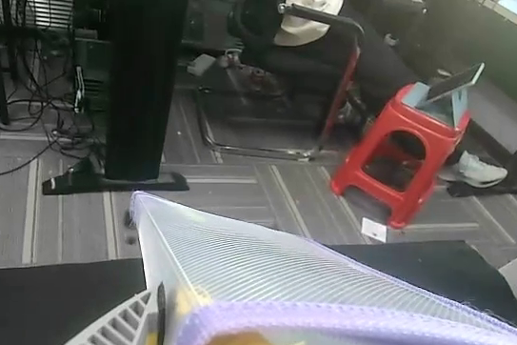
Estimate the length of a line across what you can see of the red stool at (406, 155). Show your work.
Physical size ≈ 26.1 cm
Opposite edges: (367, 132), (435, 173)
Size in pixels = √((435 - 367)² + (173 - 132)²) = 79 px
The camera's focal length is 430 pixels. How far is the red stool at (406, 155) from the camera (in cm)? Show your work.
Distance from the camera = focal length × physical size / size in pixels = 430 × 26.1 / 79 = 142.1 cm
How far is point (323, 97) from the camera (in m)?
1.739
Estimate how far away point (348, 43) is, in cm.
154.1
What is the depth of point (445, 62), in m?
1.832
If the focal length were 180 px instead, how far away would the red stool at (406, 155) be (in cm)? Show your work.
Distance from the camera = focal length × physical size / size in pixels = 180 × 26.1 / 79 = 59.5 cm
